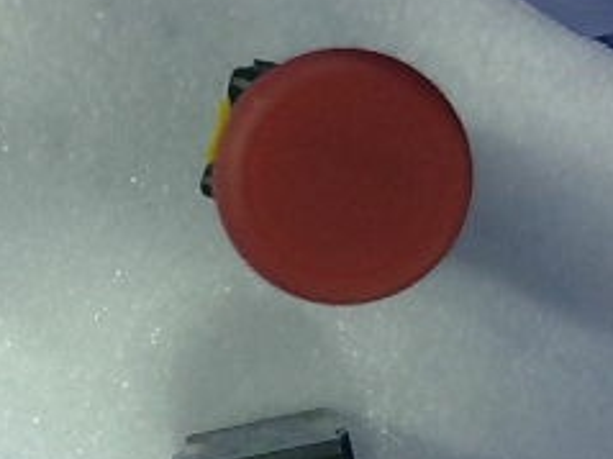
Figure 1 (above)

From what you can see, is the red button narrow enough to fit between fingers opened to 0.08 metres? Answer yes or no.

Yes.

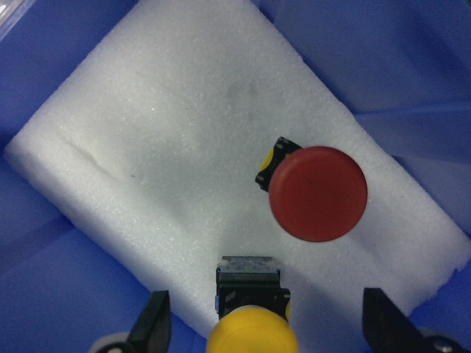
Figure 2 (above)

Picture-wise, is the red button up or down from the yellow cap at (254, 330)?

up

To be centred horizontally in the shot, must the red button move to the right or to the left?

left

